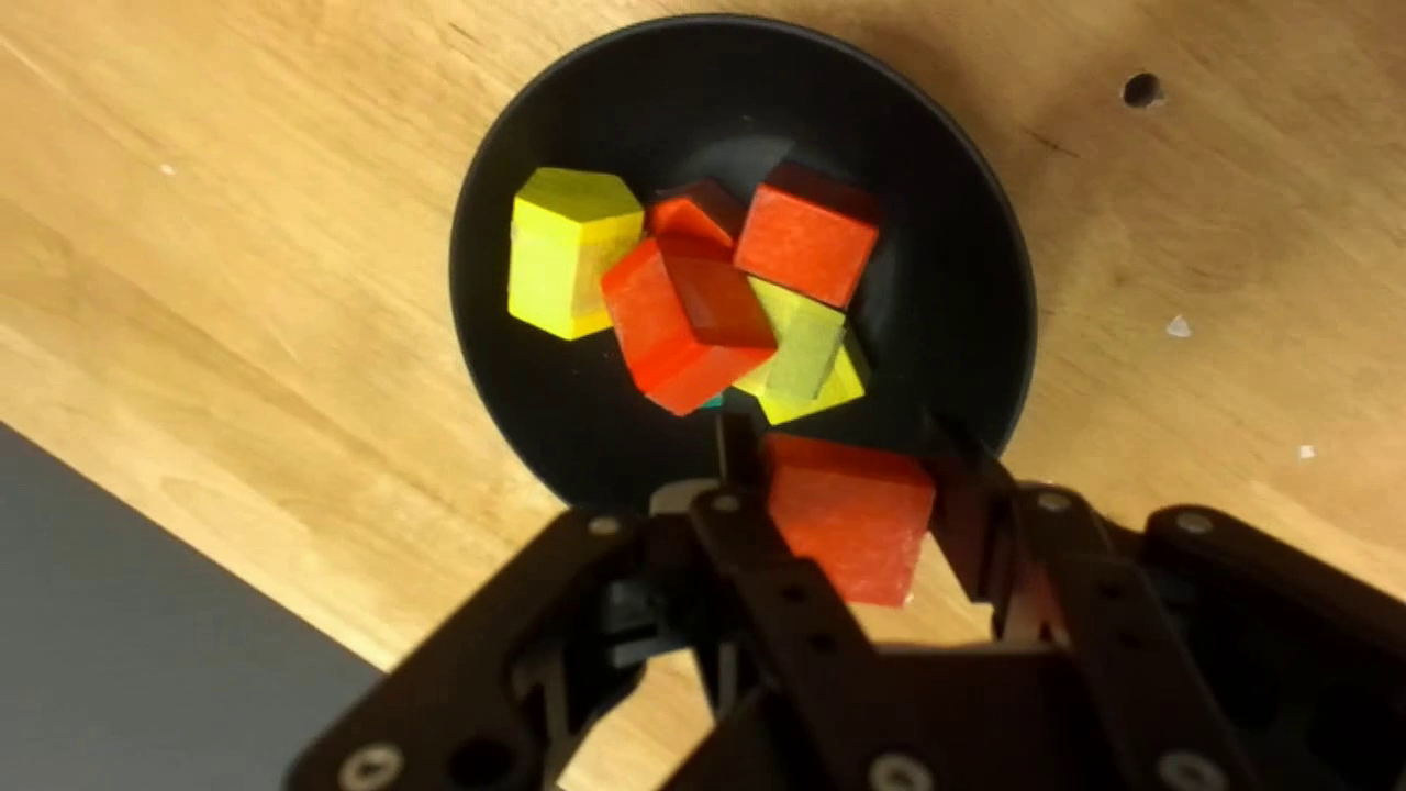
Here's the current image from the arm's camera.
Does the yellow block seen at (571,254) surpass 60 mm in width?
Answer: no
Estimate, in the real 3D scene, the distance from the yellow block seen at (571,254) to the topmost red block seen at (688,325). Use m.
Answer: ~0.042 m
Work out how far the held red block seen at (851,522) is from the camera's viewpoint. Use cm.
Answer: ~15.7 cm
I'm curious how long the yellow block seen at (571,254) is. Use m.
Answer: ~0.052 m
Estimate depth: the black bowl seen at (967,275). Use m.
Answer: ~0.235 m
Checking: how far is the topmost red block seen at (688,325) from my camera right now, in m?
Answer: ~0.219 m
